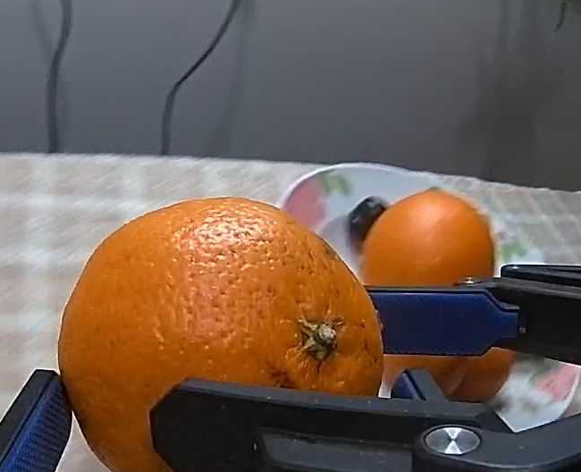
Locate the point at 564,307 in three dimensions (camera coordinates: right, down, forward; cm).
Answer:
(7.0, 1.8, 12.7)

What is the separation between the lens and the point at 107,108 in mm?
473

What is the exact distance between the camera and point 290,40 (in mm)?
489

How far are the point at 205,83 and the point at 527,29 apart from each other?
380 millimetres

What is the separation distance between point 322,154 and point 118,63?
0.247 meters

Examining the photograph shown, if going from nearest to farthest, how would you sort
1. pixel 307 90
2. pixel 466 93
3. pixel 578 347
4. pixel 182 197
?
pixel 578 347 < pixel 182 197 < pixel 307 90 < pixel 466 93

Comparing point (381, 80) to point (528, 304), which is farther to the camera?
point (381, 80)

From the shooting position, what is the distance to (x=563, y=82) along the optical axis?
0.650 m

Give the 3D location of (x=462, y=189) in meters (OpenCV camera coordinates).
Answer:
(0.135, -0.036, 0.415)

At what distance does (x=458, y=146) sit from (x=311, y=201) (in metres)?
0.442

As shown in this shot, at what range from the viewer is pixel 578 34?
597 millimetres

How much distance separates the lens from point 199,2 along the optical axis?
1.420ft

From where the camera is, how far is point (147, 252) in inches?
4.04

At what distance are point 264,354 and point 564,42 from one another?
2.191 ft

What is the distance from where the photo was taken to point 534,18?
55.8 centimetres

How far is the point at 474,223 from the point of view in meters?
0.244

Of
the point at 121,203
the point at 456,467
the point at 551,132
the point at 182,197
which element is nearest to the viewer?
the point at 456,467

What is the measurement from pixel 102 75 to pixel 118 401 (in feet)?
1.367

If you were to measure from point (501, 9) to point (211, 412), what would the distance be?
0.586 metres

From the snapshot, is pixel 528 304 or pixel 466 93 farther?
pixel 466 93

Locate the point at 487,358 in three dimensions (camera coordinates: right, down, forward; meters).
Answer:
(0.086, 0.052, 0.223)

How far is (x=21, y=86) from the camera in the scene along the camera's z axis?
1.391 ft

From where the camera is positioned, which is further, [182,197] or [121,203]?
[182,197]
